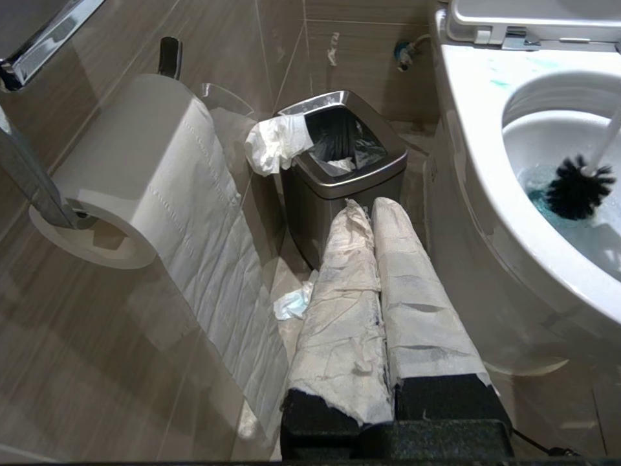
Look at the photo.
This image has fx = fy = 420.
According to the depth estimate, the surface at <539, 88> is 23.7 inches from the camera.
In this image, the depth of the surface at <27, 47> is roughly 6.5 inches.
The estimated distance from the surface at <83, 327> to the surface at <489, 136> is 18.8 inches.
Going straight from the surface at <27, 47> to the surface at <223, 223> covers 6.5 inches.
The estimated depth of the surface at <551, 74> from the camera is 23.3 inches.
